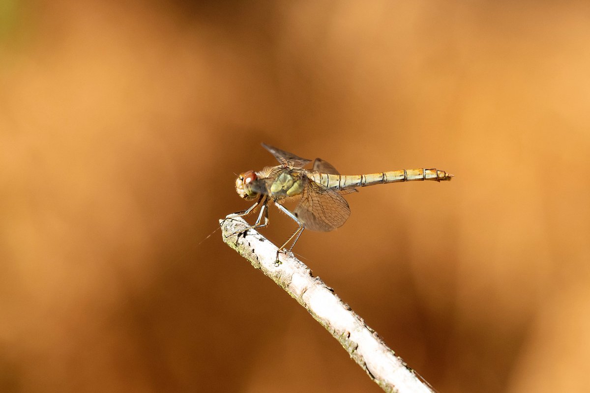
### I'd like the distance from the camera to the dragonfly.
78 mm

### How far away does the point at (451, 234) sit from the point where this was shot?
85 mm

### Estimate how far from the lens the point at (229, 23) is.
85 mm

### Please tell me the depth of the point at (433, 33) as seen from the camera.
89 mm

